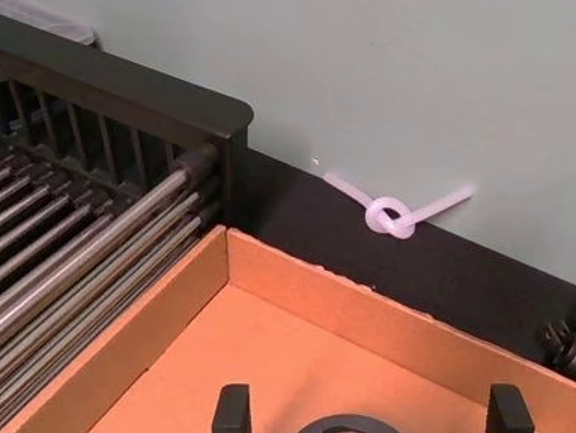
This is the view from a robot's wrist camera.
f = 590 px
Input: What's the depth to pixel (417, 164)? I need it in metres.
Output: Maybe 0.349 metres.
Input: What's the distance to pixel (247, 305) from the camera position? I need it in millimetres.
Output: Roughly 316 millimetres from the viewpoint.
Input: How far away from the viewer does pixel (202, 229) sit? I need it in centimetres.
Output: 30.7 centimetres, roughly.
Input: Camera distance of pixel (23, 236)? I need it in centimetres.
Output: It's 34.1 centimetres away.
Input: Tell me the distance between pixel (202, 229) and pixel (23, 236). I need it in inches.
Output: Somewhere around 4.2 inches.
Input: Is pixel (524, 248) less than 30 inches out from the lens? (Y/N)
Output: Y
